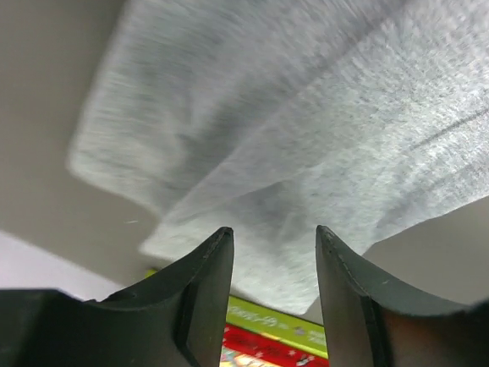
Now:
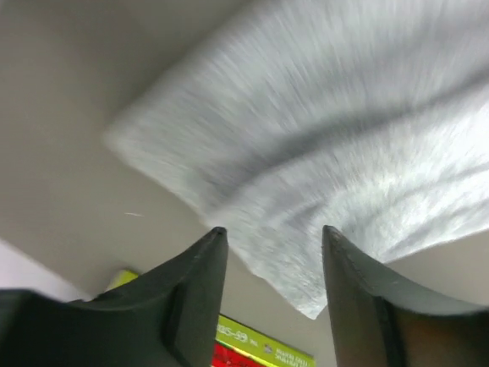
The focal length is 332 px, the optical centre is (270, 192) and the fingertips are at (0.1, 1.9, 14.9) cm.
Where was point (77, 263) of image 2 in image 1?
[109, 266]
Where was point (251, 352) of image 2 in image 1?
[281, 335]
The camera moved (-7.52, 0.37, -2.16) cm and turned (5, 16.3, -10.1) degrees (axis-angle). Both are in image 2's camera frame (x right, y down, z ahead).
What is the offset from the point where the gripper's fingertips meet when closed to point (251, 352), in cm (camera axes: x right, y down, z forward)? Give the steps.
Match in image 1: (281, 335)
Lens distortion: small
Without the rotation = (281, 335) rotated by (-5, -16.3, 10.1) degrees = (153, 369)
Shift in x = 153 - 251 = -98 px
Pixels from centre = 153 - 270 = -117 px
Depth = (focal length * move right - pixels from centre * move ahead) / shift = (332 * (-7.52) - (-117) * (-2.16)) / (-98) = (-2496.64 - 252.72) / (-98) = -2749.36 / (-98) = 28.1 cm
Right of the camera ≈ -1.6 cm
Down from the camera ≈ 13.7 cm
From the fingertips = (right, down, depth) - fingertips = (-1.6, 13.7, 28.1) - (0.1, 1.9, 14.9) = (-1.7, 11.8, 13.2) cm
If I closed now, would that point be between the fingertips? no
